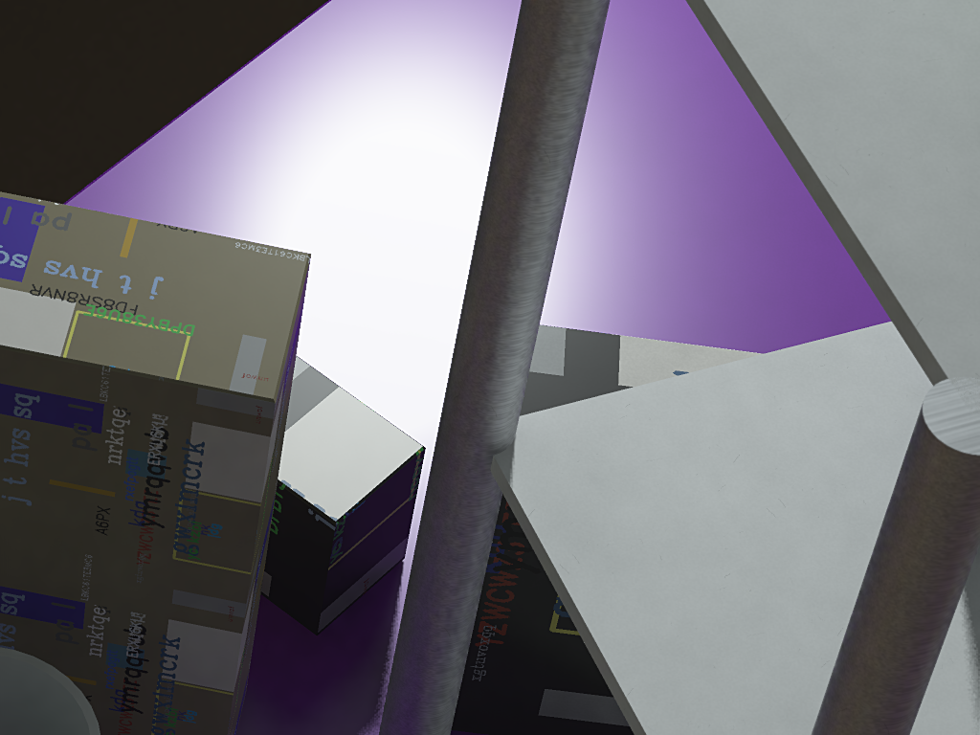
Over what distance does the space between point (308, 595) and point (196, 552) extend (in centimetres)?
15.6

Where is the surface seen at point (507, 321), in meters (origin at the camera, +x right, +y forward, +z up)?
(0.005, 1.030, 0.012)

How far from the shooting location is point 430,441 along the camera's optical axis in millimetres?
1365

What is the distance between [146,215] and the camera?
4.650 feet

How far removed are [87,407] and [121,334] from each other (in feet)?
0.076

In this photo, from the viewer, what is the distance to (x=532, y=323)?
1036mm

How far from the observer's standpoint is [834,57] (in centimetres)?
88.0

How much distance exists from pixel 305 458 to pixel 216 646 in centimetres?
11.8

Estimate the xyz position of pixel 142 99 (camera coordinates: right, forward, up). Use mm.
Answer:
(-193, 2171, 149)

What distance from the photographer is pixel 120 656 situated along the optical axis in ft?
3.875

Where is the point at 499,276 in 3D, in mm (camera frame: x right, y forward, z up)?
(2, 1018, 24)

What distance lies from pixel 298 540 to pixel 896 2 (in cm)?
43.6

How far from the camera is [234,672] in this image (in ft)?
3.868

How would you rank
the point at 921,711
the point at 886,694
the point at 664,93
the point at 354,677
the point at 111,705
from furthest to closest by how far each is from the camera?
1. the point at 664,93
2. the point at 354,677
3. the point at 111,705
4. the point at 921,711
5. the point at 886,694

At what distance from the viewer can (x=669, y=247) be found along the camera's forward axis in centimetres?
144.2

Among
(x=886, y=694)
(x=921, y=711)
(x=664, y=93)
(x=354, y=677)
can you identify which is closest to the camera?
(x=886, y=694)

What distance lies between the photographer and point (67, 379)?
1090 mm

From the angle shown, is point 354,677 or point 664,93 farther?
point 664,93

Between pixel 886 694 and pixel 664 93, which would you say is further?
pixel 664 93

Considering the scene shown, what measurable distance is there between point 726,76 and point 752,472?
447 mm

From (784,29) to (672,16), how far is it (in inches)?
25.29

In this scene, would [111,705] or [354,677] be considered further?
[354,677]

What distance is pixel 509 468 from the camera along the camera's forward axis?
107.1 centimetres
